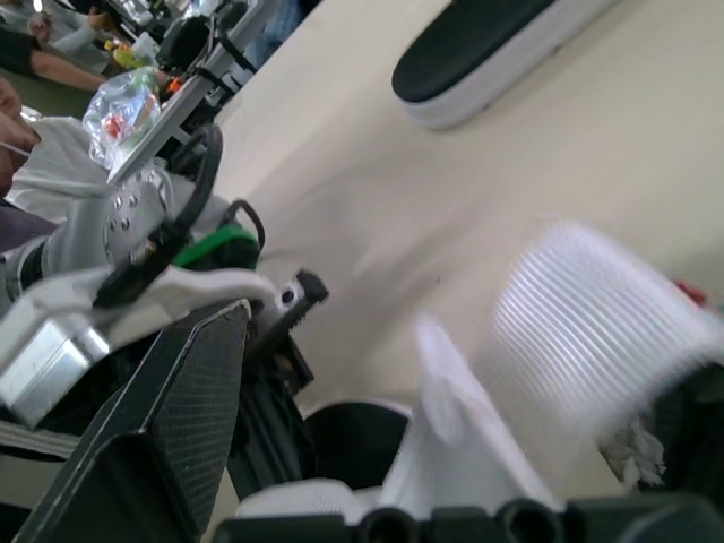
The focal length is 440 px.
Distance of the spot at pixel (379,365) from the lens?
0.206 m

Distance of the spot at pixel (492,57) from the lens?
0.223 m

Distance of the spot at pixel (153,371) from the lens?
0.069 m

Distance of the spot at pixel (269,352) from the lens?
0.172 m

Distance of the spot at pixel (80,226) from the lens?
0.233 m

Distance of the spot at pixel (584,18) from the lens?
0.212 m

